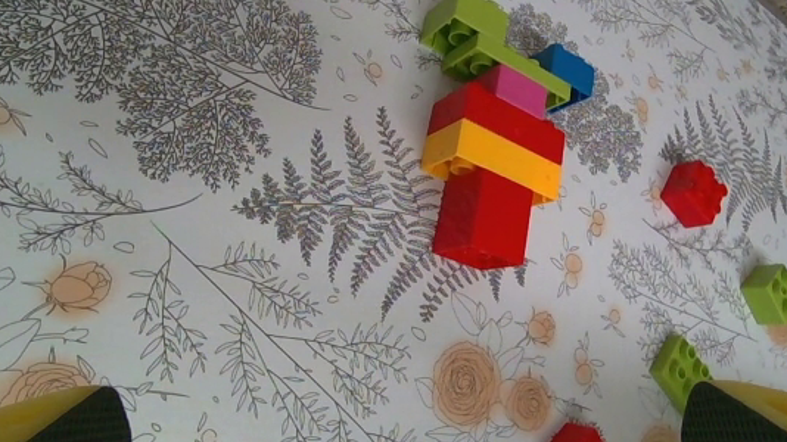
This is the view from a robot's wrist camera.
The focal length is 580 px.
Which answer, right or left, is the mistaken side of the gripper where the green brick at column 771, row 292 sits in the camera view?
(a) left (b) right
a
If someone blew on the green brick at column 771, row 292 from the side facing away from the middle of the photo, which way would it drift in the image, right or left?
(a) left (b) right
a
